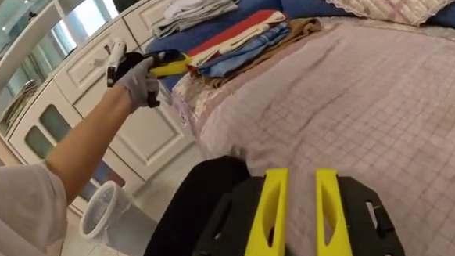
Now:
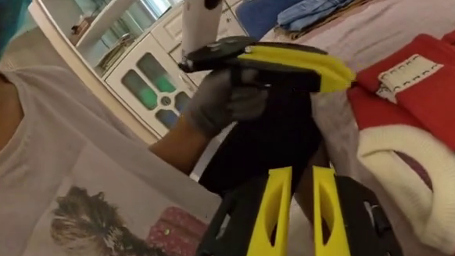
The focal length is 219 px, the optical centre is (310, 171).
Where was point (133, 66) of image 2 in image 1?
[36, 121]
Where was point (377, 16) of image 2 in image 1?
[321, 58]
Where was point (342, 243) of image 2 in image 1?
moved
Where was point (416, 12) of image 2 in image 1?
[368, 52]
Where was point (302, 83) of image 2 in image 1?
moved
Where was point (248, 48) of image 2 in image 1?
moved
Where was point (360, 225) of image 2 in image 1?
on the gripper
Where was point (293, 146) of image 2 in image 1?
out of view
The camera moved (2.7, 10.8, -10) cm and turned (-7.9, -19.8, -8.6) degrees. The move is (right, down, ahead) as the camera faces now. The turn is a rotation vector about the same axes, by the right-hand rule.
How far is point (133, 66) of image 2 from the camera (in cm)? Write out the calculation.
Match in image 1: (36, 121)
Lens distortion: too large to triangulate
Depth by eye ≈ 93.1 cm
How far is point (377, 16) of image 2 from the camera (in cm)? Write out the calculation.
Match in image 1: (321, 58)
Lens distortion: too large to triangulate
Depth by eye ≈ 43.1 cm
